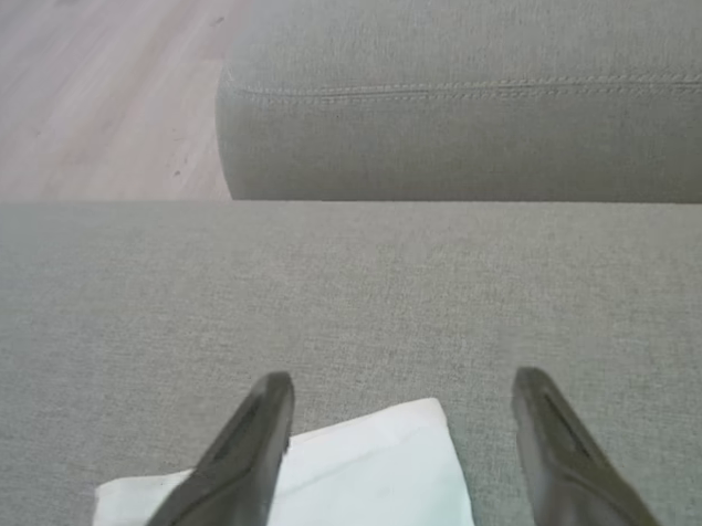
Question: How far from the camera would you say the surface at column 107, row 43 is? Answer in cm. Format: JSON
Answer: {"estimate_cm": 144.3}

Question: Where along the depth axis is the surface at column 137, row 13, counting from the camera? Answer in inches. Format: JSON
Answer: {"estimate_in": 59.4}

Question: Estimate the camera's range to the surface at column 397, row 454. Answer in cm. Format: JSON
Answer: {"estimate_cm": 18.3}

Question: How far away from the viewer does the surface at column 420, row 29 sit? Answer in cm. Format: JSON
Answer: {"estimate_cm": 44.0}

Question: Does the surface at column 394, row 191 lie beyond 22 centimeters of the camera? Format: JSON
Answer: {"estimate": true}

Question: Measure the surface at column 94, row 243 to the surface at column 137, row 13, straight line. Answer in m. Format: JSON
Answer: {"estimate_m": 1.374}

